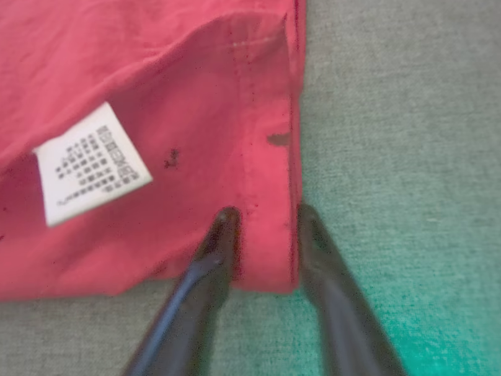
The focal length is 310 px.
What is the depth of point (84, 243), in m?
0.097
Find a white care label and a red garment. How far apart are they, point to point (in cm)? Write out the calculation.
White care label: at (92, 168), depth ≈ 7.8 cm
Red garment: at (23, 31), depth ≈ 14.4 cm
Gap in the image plane ≈ 10.2 cm
Depth gap = 14.4 − 7.8 = 6.6 cm
Distance = √(gap in the image plane² + depth gap²) = √(10.2² + 6.6²) = 12.1 cm
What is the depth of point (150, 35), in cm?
12.5
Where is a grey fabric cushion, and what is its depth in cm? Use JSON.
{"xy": [481, 100], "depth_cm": 10.2}
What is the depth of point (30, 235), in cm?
10.3
